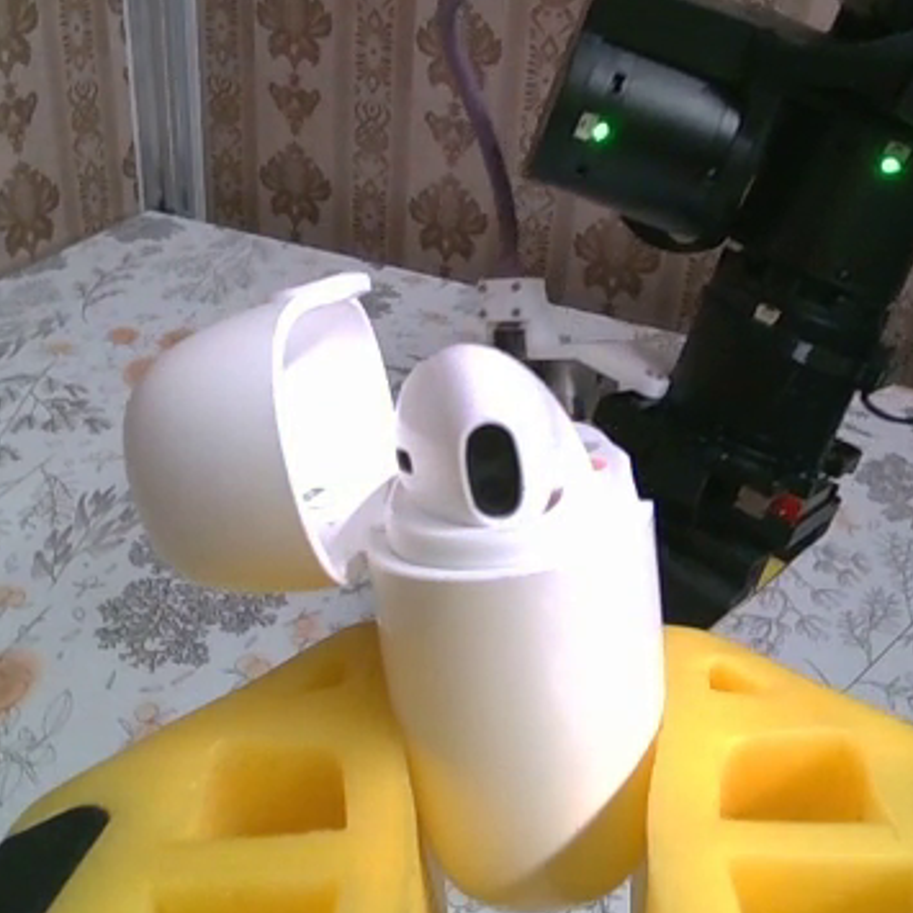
Question: Which way would a fan aimed from the lid @ column 253, row 435 at the seated earbud @ column 484, row 466 push the air, right or left as seen by the camera?
Answer: Right.

Question: To put the lid @ column 253, row 435 on the opposite side of the seated earbud @ column 484, row 466 in the camera's view, should it be moved left or right?
Answer: Right.

